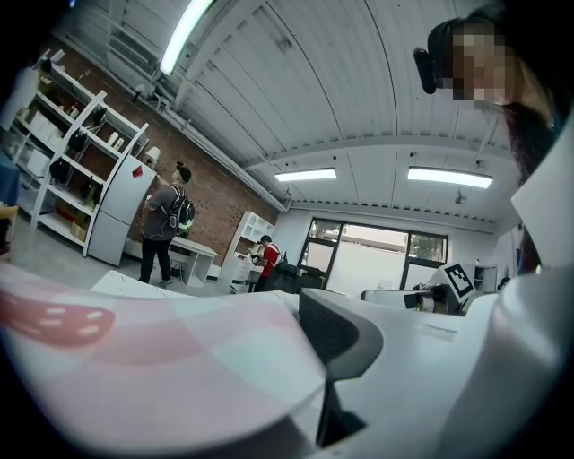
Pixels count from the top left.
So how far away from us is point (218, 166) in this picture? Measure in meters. 2.518 m
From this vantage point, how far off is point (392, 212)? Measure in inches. 93.0 in
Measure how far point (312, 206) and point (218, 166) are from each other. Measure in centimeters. 244.5 cm
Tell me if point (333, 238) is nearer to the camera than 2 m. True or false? False
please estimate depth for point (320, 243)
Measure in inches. 133.4 in
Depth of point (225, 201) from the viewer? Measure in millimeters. 2782 mm
